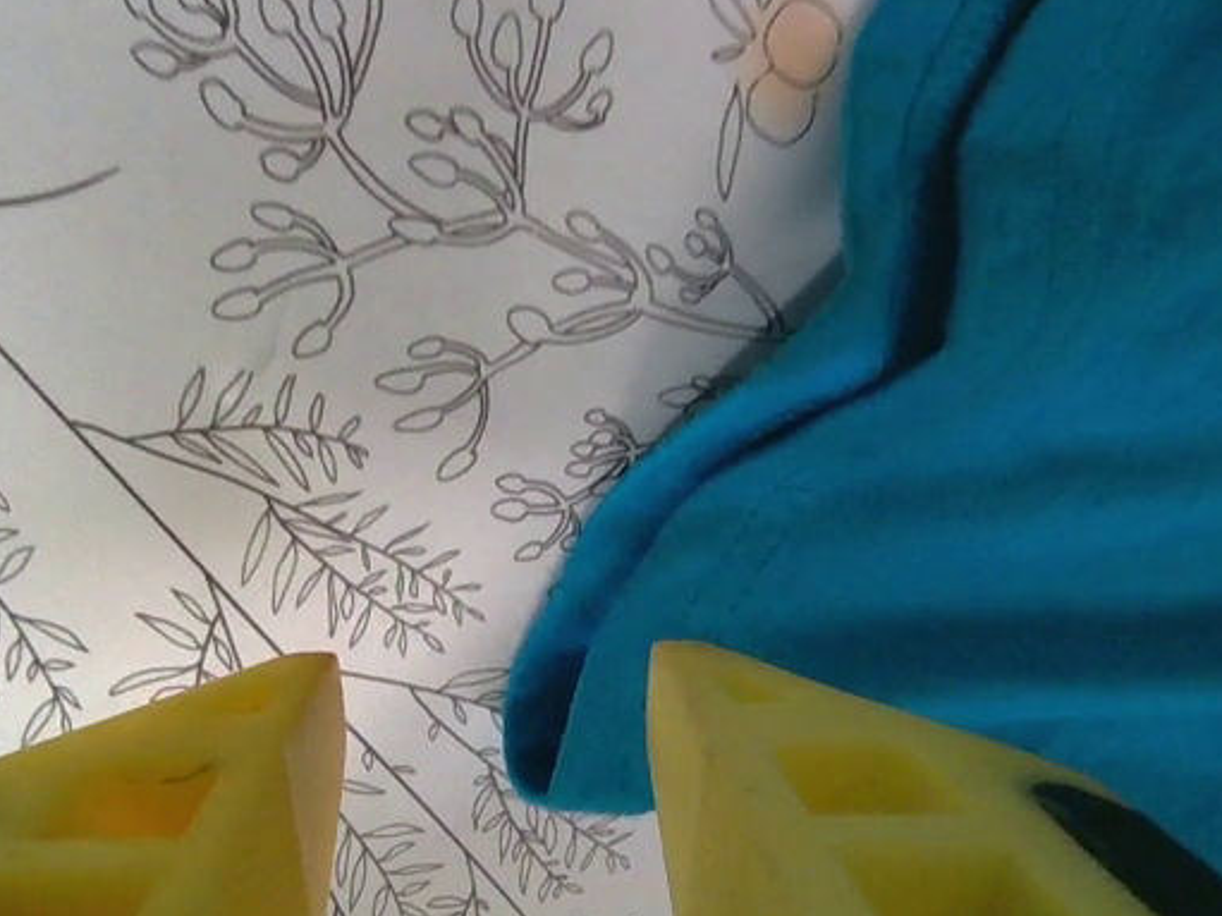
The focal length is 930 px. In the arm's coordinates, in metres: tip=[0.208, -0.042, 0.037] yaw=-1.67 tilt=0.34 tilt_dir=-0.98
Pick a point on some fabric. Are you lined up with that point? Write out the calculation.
Fabric: at (957, 513)
Spot straight below the gripper: (439, 575)
Error right in the picture ≈ 0.073 m
Error up in the picture ≈ 0.002 m
Picture right, in the arm's axes = (cos(yaw), sin(yaw)) = (cos(-1.67), sin(-1.67)) = (-0.099, -0.995)
Picture up, in the arm's axes = (-sin(yaw), cos(yaw)) = (0.995, -0.099)
Move = error right × picture right + error up × picture up = 0.073 × (-0.099, -0.995) + 0.002 × (0.995, -0.099) = (-0.005, -0.073) m
Target = tip + move = (0.208, -0.042) + (-0.005, -0.073) = (0.203, -0.115) m
Length of the move = √((-0.005)² + (-0.073)²) = 0.073 m
Lined up (within 0.02 m)? 0.073 ≥ 0.02, so no
